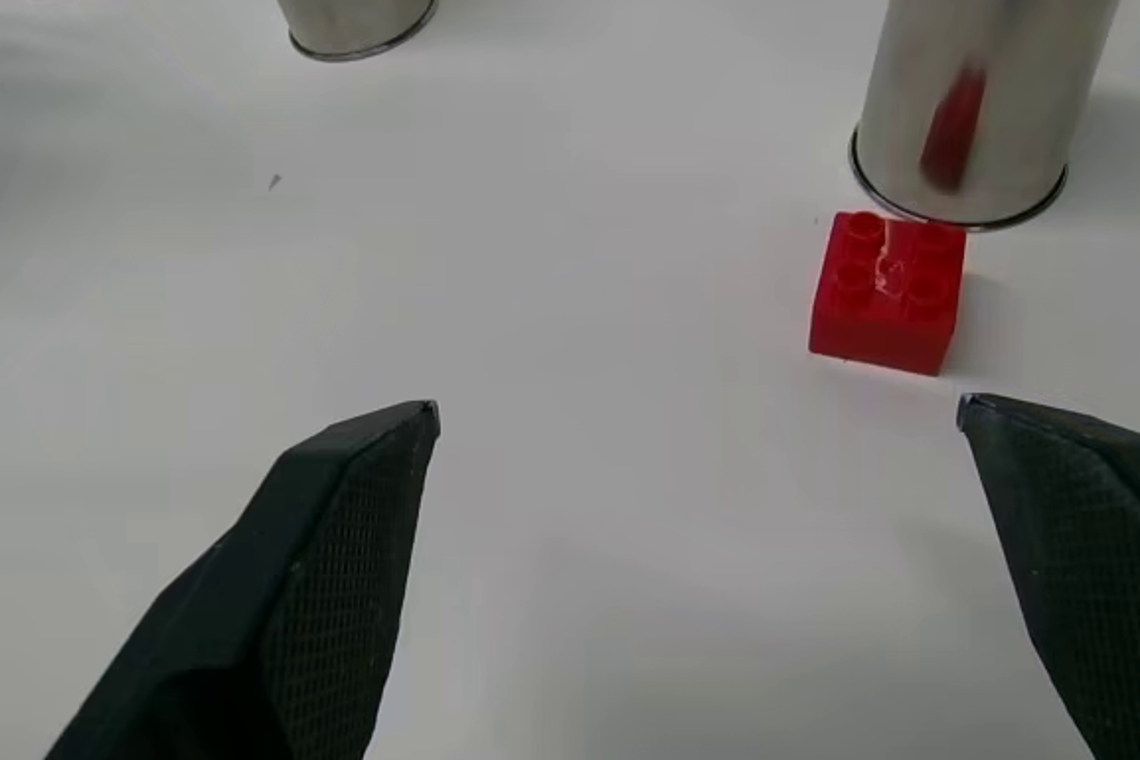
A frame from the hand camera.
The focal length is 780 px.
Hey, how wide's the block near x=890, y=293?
3.1 centimeters or so.
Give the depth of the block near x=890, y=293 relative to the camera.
That's 18.1 centimeters.
